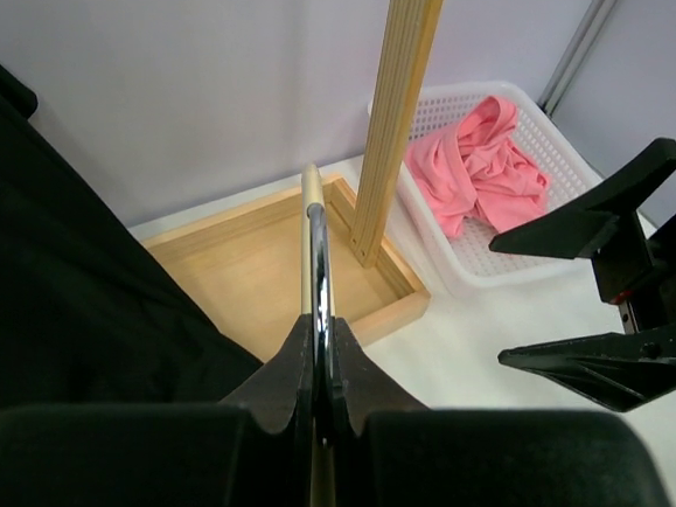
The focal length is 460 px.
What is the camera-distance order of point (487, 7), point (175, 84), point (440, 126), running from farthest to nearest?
1. point (440, 126)
2. point (487, 7)
3. point (175, 84)

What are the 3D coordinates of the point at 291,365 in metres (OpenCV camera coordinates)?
(-0.010, 0.024, 0.097)

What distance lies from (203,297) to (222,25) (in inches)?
12.51

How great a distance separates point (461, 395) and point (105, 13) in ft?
1.807

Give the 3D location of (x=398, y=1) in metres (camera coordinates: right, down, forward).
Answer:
(0.049, -0.204, 0.373)

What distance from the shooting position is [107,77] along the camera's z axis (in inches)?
18.64

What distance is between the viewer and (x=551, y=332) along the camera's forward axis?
0.602m

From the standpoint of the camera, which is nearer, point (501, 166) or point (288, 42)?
point (288, 42)

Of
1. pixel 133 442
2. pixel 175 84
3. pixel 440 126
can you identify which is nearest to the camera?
pixel 133 442

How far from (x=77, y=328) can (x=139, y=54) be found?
11.39 inches

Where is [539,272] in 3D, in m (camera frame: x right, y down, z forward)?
(0.234, 0.023, 0.529)

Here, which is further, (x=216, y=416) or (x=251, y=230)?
(x=251, y=230)

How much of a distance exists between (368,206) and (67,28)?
0.352 metres

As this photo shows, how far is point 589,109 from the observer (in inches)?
33.72

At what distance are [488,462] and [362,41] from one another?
0.637 meters

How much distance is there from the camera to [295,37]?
0.547 meters

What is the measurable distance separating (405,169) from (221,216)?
0.825 feet

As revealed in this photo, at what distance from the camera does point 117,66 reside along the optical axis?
470mm

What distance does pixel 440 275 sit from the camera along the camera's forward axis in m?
0.623

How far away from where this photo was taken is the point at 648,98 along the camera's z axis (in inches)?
29.79

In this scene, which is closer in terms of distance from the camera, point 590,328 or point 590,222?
point 590,222

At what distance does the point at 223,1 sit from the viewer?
0.474 metres

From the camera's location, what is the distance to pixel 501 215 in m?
0.654
